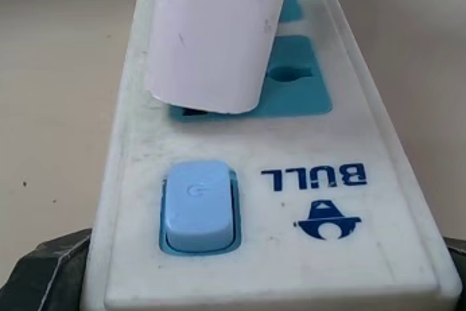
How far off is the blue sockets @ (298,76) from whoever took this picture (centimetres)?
11.7 cm or so.
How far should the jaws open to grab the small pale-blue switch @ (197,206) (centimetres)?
1.2 cm wide.
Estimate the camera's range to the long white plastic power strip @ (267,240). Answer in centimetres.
The long white plastic power strip @ (267,240) sits about 8.3 cm away.
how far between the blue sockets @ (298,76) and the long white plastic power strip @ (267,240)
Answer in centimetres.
Close to 4.9 cm.
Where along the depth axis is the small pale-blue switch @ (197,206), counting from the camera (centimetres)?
I'd say 8.4 cm.
